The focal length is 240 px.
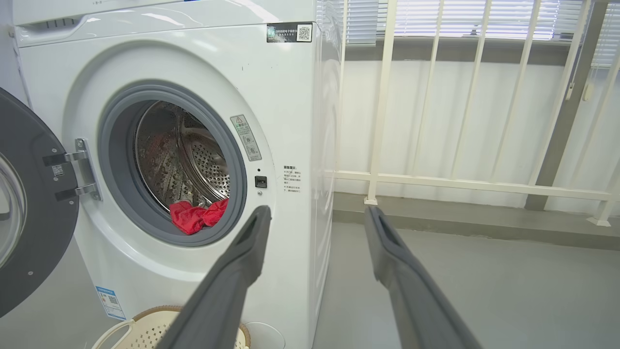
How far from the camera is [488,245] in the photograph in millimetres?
938

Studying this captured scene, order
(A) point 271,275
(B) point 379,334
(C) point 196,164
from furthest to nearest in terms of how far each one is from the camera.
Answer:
(C) point 196,164
(B) point 379,334
(A) point 271,275

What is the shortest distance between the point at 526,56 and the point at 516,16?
169 millimetres

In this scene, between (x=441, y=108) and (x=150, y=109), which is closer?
(x=150, y=109)

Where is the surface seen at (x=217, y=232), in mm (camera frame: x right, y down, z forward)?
(-181, 119, 466)

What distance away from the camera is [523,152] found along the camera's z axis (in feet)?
3.530

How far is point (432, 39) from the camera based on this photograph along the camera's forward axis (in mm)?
988

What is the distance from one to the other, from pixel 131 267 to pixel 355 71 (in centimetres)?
104.7

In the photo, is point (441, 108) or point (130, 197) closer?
point (130, 197)

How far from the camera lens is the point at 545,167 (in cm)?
105.7

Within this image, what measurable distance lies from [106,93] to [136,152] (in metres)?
0.151

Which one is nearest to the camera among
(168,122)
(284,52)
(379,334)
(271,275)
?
(284,52)

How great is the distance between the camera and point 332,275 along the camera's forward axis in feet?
2.597

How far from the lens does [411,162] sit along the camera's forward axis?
1.156 m

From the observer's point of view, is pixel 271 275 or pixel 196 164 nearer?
pixel 271 275

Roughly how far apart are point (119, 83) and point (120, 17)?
10.8cm

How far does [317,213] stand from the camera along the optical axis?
0.460 metres

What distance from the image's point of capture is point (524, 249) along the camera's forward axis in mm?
907

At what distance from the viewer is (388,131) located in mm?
1129

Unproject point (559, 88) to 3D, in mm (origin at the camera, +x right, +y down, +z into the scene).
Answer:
(1057, -353, 938)

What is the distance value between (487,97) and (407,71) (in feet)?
1.231

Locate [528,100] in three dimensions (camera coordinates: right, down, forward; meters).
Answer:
(0.976, -0.322, 1.010)

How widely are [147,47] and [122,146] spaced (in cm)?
22.7
